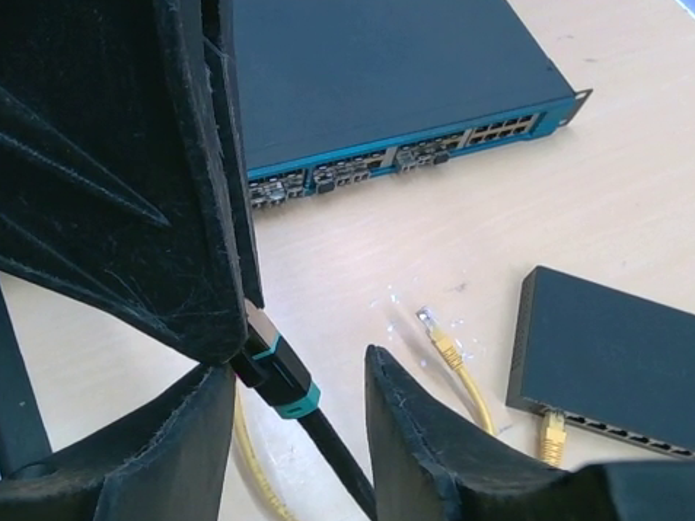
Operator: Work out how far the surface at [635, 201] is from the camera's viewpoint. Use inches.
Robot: Estimated at 19.2 inches.
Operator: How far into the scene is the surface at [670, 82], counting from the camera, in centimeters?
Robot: It's about 57.1 centimeters away.
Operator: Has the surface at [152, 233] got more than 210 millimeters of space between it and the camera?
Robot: no
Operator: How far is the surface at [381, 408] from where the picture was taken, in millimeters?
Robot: Somewhere near 106 millimeters.
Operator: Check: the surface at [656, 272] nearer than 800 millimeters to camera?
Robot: yes
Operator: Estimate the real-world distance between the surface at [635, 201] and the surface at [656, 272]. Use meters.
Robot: Roughly 0.066 meters.
